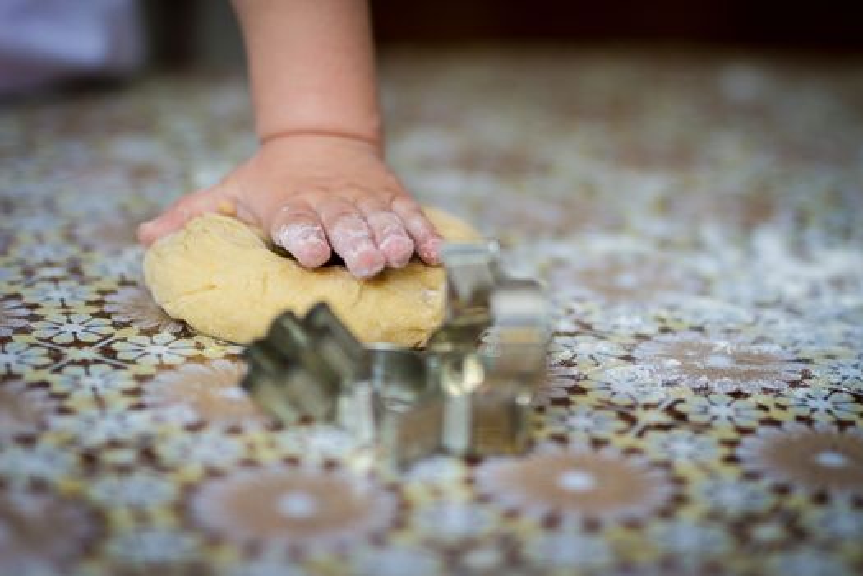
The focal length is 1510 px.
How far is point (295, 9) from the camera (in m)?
0.576
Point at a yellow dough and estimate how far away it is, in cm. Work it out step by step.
Location: (275, 283)
Edge pixels: (147, 274), (443, 297)
Size in pixels = √((443 - 147)² + (297 - 274)²) = 297 px
Real size ≈ 9.8 cm
Depth = focal length × real size / size in pixels = 1510 × 9.8 / 297 = 49.8 cm
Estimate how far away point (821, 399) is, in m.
0.492
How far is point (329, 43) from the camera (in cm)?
57.9
